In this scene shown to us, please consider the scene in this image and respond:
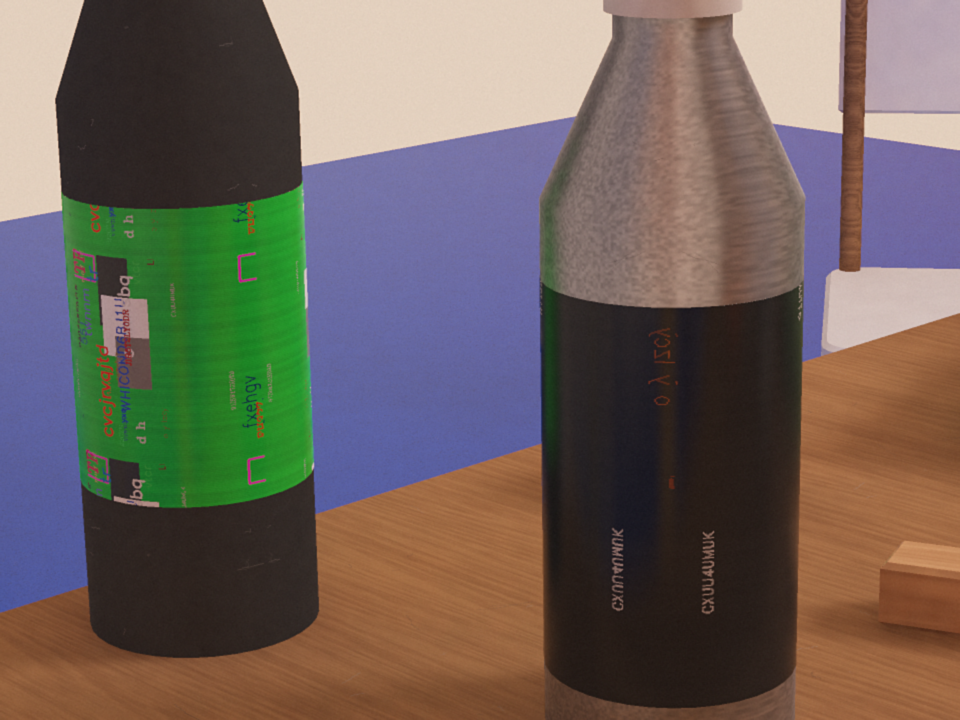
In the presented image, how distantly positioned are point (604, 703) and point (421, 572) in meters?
0.13

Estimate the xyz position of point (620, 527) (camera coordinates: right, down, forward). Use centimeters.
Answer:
(3.1, 3.6, 50.3)

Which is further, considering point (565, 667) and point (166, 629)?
point (166, 629)

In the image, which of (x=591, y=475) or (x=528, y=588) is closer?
(x=591, y=475)

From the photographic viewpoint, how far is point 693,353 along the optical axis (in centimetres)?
48.9

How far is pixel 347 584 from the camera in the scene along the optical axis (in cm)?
62.9

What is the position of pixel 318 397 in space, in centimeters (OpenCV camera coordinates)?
(-28.8, 6.7, 413.1)

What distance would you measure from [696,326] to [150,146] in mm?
144

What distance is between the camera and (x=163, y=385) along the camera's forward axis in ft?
1.85

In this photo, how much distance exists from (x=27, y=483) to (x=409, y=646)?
10.457 feet

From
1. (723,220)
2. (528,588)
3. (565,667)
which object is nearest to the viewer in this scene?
(723,220)

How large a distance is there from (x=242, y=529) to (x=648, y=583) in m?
0.12

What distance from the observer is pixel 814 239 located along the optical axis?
5.29 m

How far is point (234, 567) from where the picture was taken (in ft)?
1.90

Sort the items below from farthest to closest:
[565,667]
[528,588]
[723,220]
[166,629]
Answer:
[528,588], [166,629], [565,667], [723,220]

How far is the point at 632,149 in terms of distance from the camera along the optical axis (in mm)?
486

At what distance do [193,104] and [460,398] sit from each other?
11.698 feet

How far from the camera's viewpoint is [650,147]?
48.5 cm

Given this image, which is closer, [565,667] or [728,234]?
[728,234]

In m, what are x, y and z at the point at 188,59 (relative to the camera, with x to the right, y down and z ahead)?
(-0.069, -0.071, 0.546)

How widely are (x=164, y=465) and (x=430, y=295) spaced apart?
14.034 feet

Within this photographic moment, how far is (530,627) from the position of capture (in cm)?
59.7

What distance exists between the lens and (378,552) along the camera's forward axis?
65.3 cm
